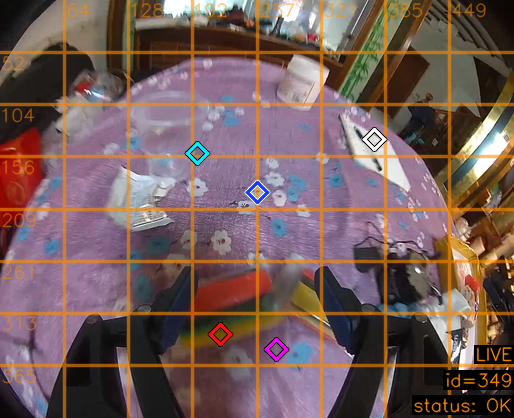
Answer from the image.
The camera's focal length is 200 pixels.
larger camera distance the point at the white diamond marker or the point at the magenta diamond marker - The point at the white diamond marker.
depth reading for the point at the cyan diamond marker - 22.6 centimetres.
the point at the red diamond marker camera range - 12.0 centimetres.
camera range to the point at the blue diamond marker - 21.3 centimetres.
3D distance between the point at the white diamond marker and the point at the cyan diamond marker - 44.3 centimetres.
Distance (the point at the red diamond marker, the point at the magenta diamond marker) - 5.2 centimetres.
